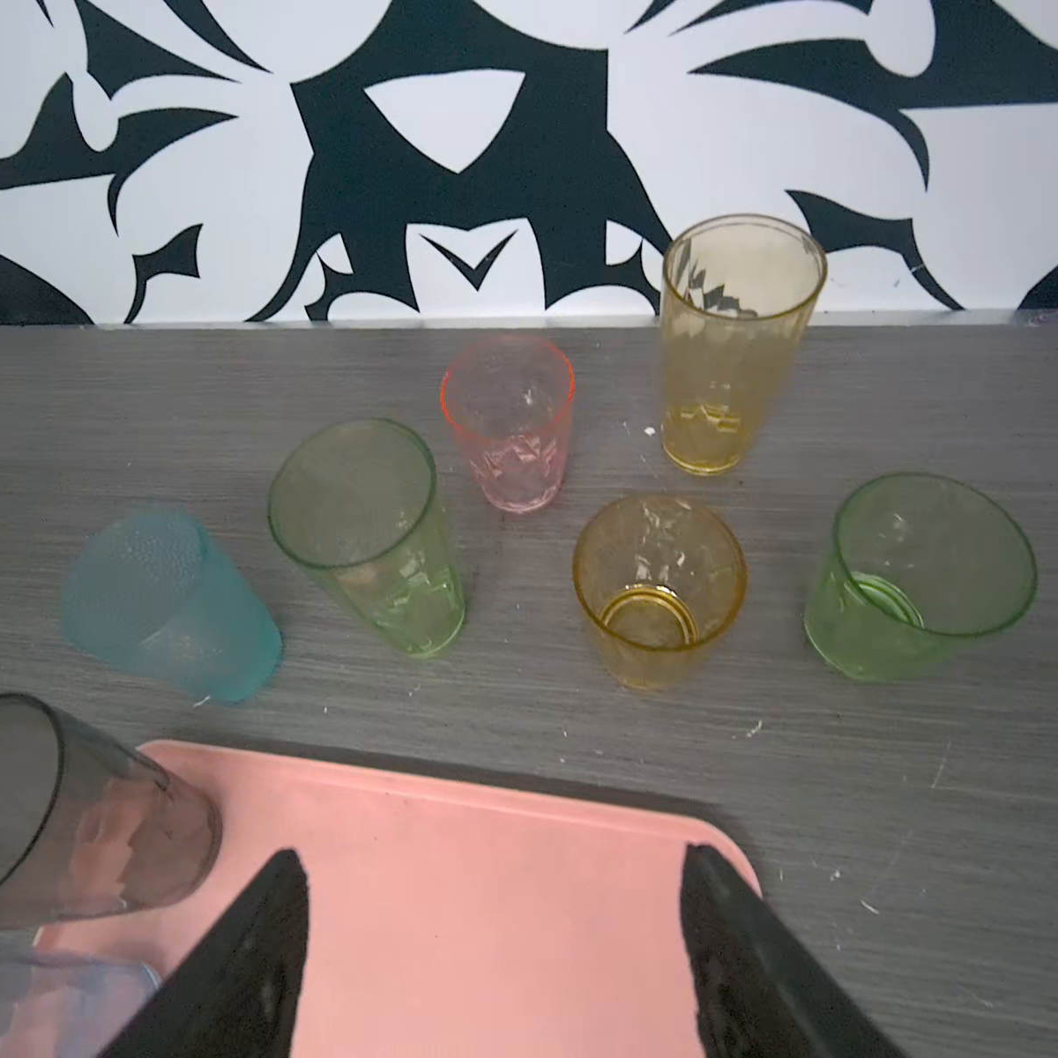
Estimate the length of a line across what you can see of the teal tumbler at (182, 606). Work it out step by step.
Actual size ≈ 12.5 cm
Opposite edges: (81, 552), (279, 659)
Apparent size = √((279 - 81)² + (659 - 552)²) = 225 px
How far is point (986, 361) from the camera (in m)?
0.428
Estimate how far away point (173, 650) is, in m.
0.303
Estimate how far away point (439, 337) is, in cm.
52.7
